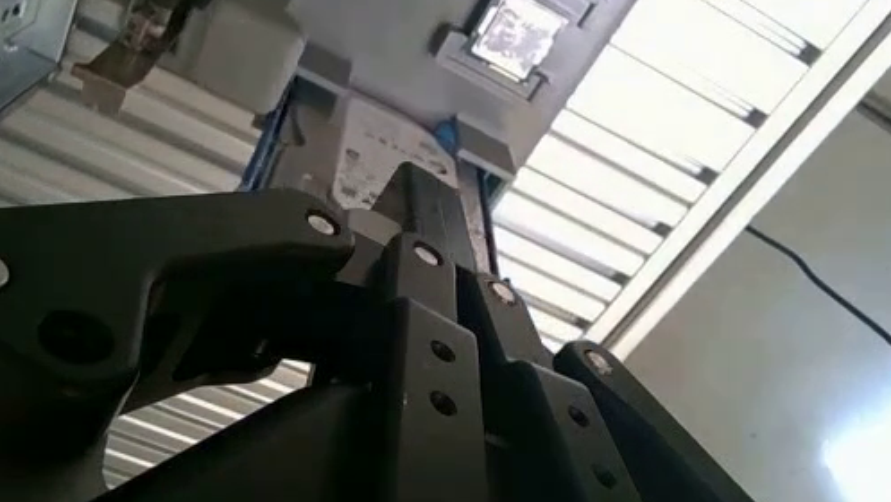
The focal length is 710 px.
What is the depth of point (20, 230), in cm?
7.8
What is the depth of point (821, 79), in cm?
36.5
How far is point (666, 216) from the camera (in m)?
0.409
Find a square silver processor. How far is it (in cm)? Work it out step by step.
Position in the image: (515, 34)
Opposite edges: (497, 67), (535, 0)
Size in pixels = √((535 − 497)² + (67 − 0)²) = 77 px
Physical size ≈ 3.5 cm
Depth = focal length × physical size / size in pixels = 710 × 3.5 / 77 = 32.3 cm
